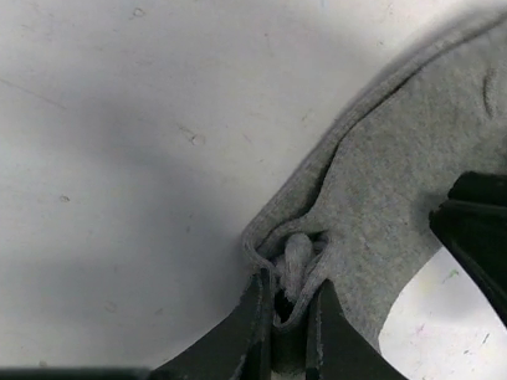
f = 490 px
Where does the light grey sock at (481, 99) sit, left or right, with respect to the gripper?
Going by the photo, right.
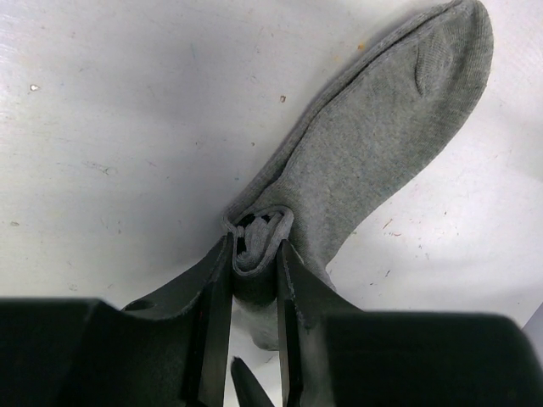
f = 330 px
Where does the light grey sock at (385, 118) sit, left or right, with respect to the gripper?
Going by the photo, right.
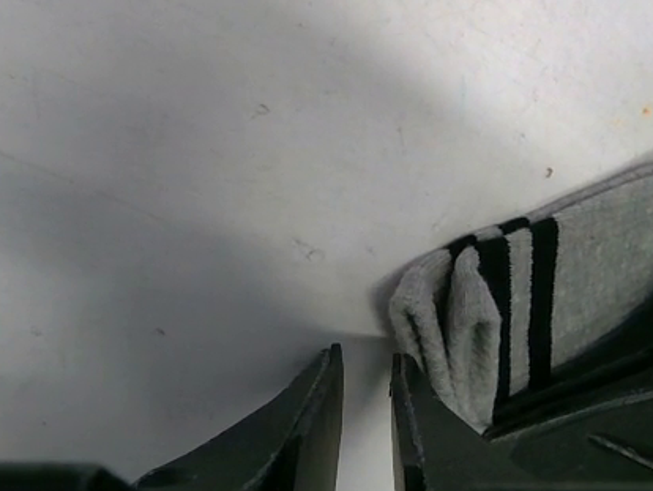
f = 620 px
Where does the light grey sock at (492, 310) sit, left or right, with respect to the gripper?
Going by the photo, right.
